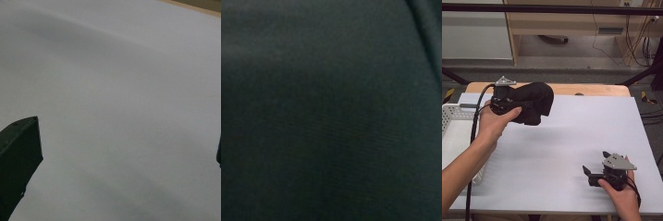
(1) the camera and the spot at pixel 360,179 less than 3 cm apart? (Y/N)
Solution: N.
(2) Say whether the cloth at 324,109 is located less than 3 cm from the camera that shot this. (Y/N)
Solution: N.
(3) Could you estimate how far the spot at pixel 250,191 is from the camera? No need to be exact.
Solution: 6 cm from the camera.
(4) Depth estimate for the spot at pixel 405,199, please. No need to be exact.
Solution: About 6 cm from the camera.
